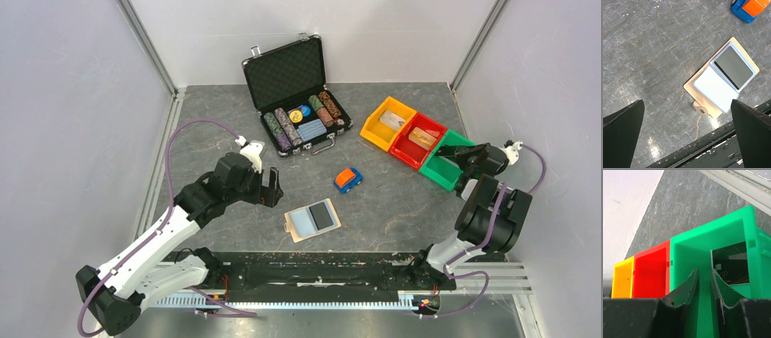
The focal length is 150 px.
What's the lateral misalignment of the green bin near (764, 271) relative to the jaws? A rough figure will do.
Answer:
5 cm right
Tell me the distance from the viewpoint to the dark card near (731, 266). A rough figure will do.
Answer:
21 cm
How far is the dark card near (731, 266) laterally from where the fingertips are? A rough figure will do.
Answer:
4 cm right
